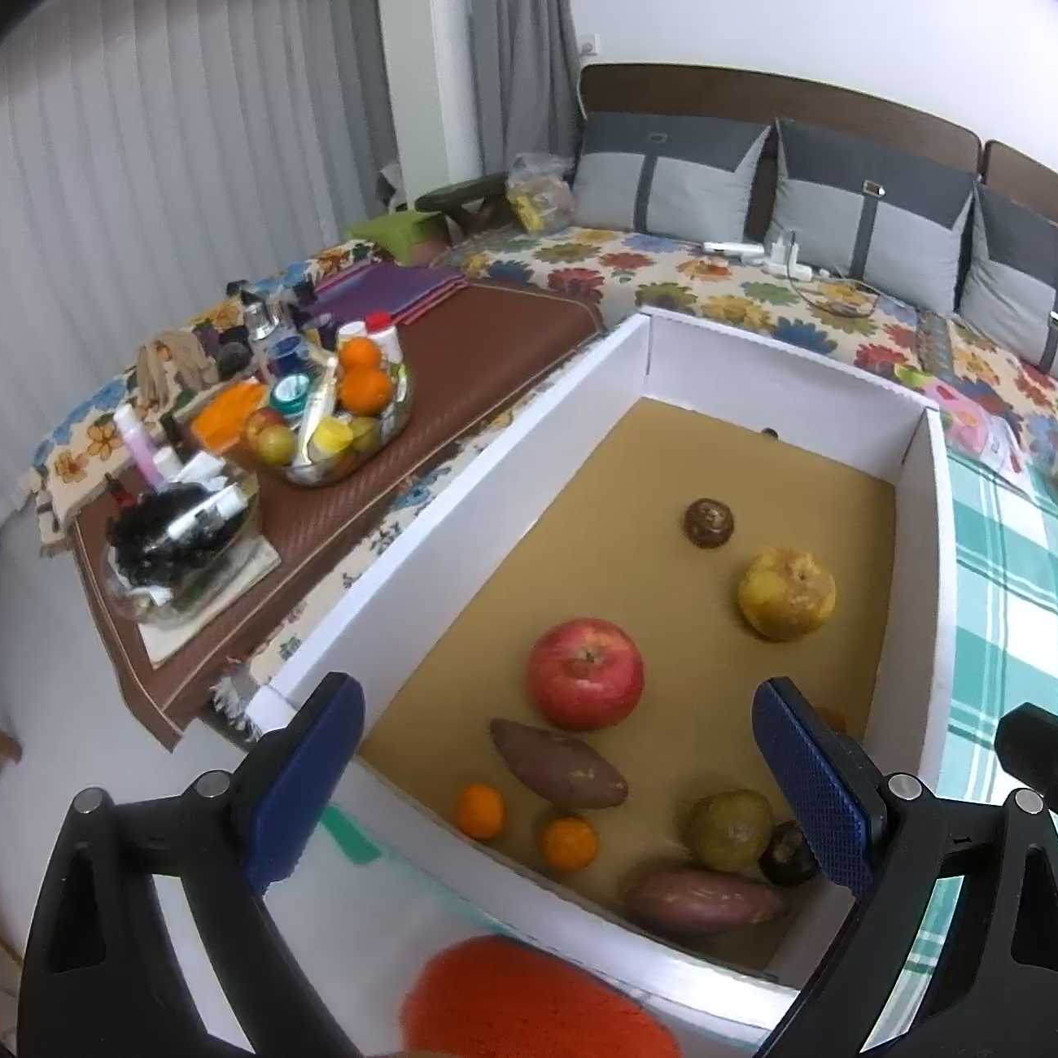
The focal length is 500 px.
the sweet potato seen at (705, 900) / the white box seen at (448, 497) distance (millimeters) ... 271
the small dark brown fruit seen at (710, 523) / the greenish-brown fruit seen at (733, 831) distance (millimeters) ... 231
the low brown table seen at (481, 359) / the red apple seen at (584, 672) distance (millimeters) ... 624
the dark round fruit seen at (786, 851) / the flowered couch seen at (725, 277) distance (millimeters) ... 1125
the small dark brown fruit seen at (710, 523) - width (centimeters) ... 4.3
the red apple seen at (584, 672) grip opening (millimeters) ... 67
